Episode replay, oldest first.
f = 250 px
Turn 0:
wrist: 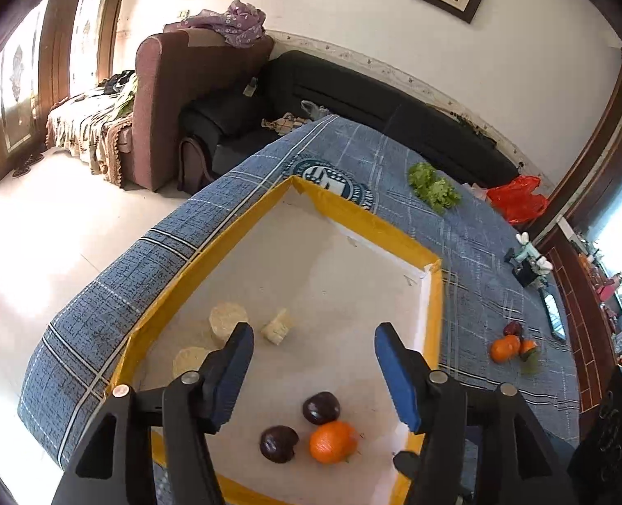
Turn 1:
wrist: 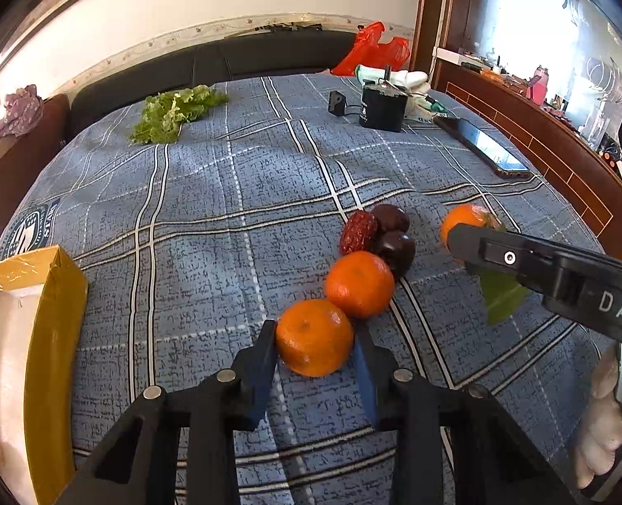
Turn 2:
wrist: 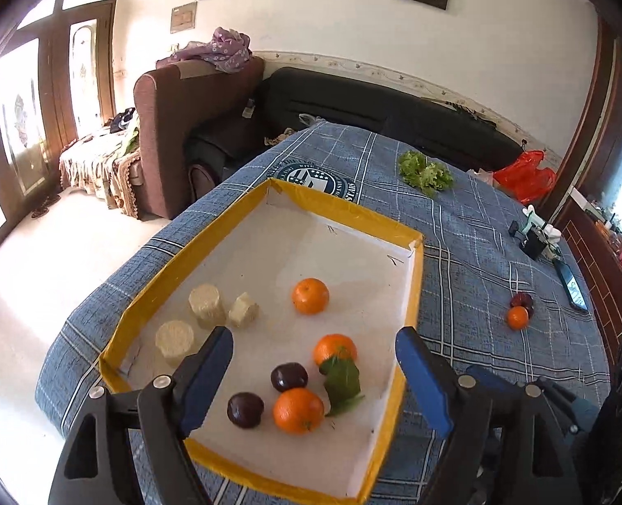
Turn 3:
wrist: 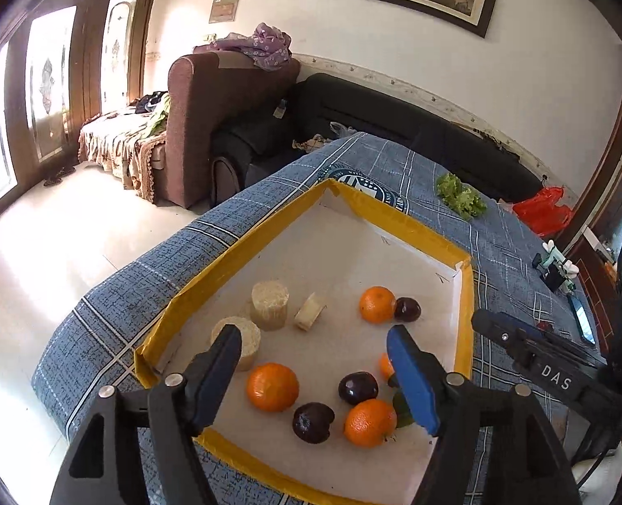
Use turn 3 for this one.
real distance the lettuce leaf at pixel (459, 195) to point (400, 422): 53.6 centimetres.
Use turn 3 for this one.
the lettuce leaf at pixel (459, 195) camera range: 52.0 centimetres.
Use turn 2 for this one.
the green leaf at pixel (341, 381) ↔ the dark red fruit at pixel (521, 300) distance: 31.9 centimetres.
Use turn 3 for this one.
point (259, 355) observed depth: 18.4 centimetres.
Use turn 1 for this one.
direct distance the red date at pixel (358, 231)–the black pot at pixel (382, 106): 20.3 centimetres.
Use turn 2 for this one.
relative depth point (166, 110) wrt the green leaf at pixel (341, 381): 75.6 centimetres.
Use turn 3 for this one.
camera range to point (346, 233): 32.1 centimetres.
